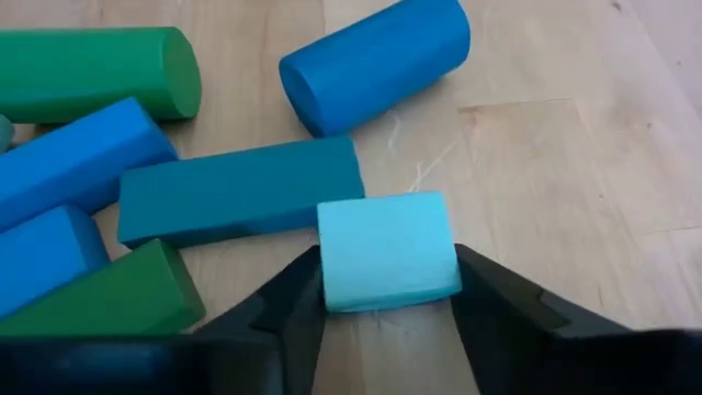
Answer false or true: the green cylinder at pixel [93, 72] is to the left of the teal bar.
true
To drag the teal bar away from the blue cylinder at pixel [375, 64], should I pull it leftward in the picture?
yes
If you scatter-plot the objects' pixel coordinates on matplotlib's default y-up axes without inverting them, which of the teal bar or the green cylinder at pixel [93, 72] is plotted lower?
the green cylinder
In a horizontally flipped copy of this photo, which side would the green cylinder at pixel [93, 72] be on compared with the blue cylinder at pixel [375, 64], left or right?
right
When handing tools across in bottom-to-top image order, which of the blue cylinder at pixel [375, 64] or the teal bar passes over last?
the blue cylinder
